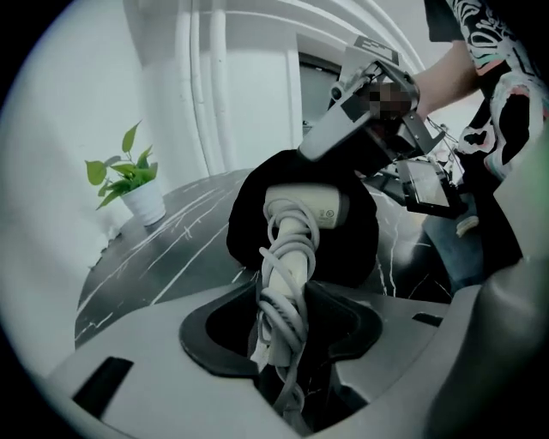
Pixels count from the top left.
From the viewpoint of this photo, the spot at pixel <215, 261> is 16.4 cm away.
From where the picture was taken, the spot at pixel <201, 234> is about 21.4 cm away.
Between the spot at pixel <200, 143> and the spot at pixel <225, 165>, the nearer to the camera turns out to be the spot at pixel <200, 143>.
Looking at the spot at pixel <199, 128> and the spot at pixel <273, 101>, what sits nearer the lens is the spot at pixel <199, 128>.
